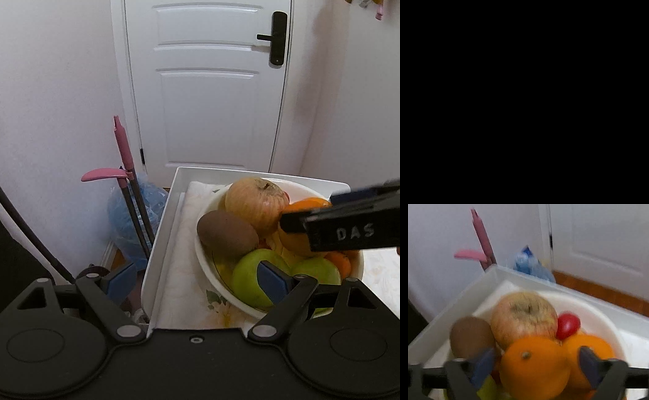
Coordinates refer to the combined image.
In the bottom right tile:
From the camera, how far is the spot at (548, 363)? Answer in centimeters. 14.9
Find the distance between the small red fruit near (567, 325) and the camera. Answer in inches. 9.2
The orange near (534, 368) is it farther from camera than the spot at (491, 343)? no
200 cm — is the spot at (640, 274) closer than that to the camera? yes
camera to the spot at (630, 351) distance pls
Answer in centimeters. 22.7
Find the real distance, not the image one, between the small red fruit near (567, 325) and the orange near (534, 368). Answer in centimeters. 9.8
